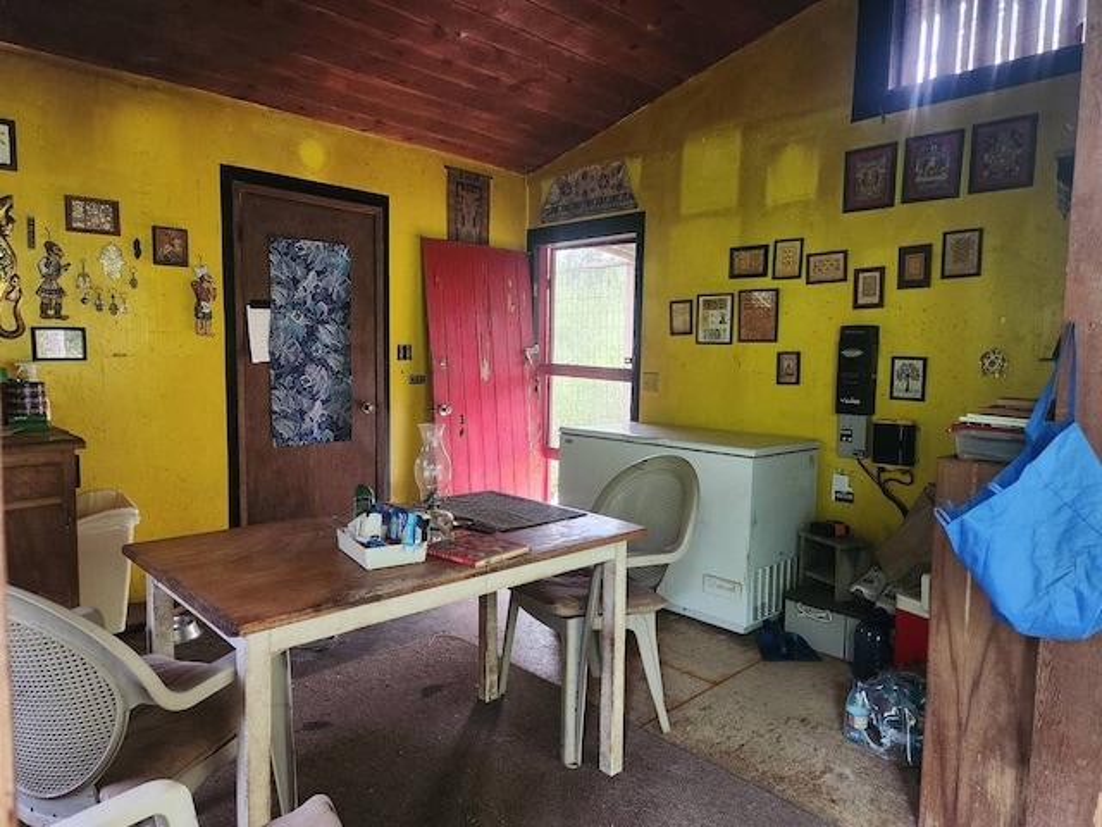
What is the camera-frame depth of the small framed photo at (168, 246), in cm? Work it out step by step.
Edge pixels: (169, 226), (169, 267)
Actual size across the line of sight ≈ 19.0 cm
Apparent size = 267 − 226 = 41 px
Focal length ≈ 720 px
Distance from the camera = focal length × actual size ÷ apparent size = 720 × 19.0 ÷ 41 = 333.7 cm
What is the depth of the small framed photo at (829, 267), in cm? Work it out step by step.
Edge pixels: (805, 267), (848, 267)
Actual size across the line of sight ≈ 20.0 cm
Apparent size = 848 − 805 = 43 px
Distance from the camera = focal length × actual size ÷ apparent size = 720 × 20.0 ÷ 43 = 334.9 cm
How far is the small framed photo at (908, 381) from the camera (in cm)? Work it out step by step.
Edge pixels: (908, 356), (908, 401)
Actual size across the line of sight ≈ 20.0 cm
Apparent size = 401 − 356 = 45 px
Distance from the camera = focal length × actual size ÷ apparent size = 720 × 20.0 ÷ 45 = 320.0 cm
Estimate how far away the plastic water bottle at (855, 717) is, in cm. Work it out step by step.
Edge pixels: (859, 682), (853, 741)
Actual size across the line of sight ≈ 19.3 cm
Apparent size = √((859 − 853)² + (741 − 682)²) = 59 px
Distance from the camera = focal length × actual size ÷ apparent size = 720 × 19.3 ÷ 59 = 235.5 cm
